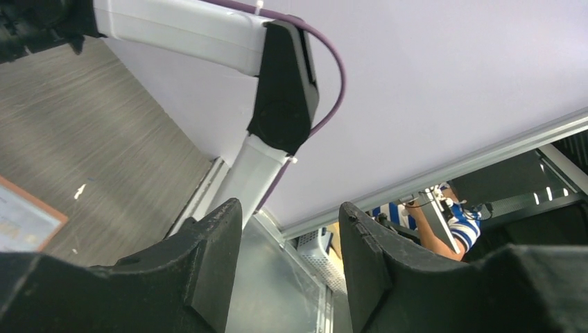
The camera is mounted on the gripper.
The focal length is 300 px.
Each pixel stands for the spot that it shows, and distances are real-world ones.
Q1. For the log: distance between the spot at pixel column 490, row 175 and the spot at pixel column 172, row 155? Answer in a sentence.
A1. distance from the spot at pixel column 490, row 175 to the spot at pixel column 172, row 155 is roughly 82.4cm

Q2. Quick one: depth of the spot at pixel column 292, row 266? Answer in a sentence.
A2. Along the camera's viewing axis, the spot at pixel column 292, row 266 is 85.6cm out.

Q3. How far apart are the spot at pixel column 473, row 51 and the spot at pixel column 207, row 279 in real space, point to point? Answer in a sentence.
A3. The distance separating the spot at pixel column 473, row 51 and the spot at pixel column 207, row 279 is roughly 64.2cm.

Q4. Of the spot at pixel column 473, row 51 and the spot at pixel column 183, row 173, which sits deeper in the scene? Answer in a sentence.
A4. Comparing the spot at pixel column 473, row 51 with the spot at pixel column 183, row 173, the object at greater depth is the spot at pixel column 183, row 173.

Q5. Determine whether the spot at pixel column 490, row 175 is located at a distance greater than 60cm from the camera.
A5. yes

